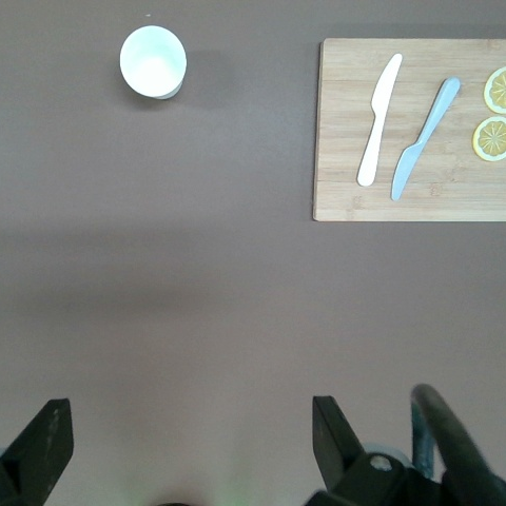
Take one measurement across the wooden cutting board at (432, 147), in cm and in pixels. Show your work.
Actual size ≈ 23.8 cm
Opposite edges: (432, 39), (432, 221)
Size in pixels = 221 - 39 = 182 px
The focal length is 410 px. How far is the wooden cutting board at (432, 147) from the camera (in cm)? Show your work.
Depth = focal length · actual size / size in pixels = 410 · 23.8 / 182 = 53.6 cm
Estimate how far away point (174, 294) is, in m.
0.606
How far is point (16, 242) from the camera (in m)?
0.589
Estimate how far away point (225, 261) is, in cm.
59.6
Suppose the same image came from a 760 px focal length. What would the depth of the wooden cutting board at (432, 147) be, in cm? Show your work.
Depth = focal length · actual size / size in pixels = 760 · 23.8 / 182 = 99.4 cm
